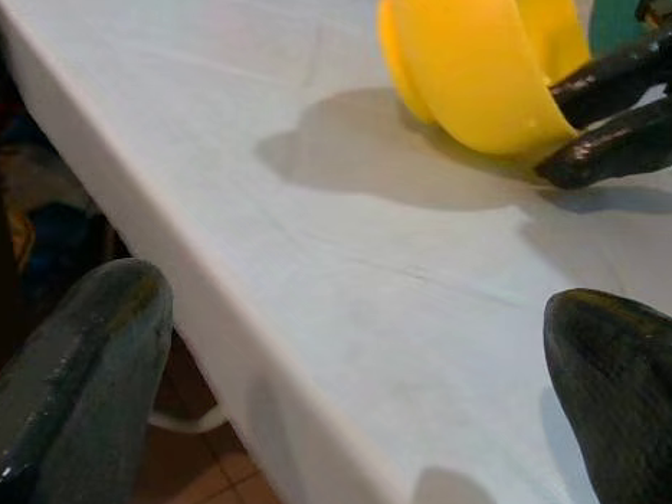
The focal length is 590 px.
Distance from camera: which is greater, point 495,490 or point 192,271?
point 192,271
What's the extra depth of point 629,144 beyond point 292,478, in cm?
5
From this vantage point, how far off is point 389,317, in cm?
16
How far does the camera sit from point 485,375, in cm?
15
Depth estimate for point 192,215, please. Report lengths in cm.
18
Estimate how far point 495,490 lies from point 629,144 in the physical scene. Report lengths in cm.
13
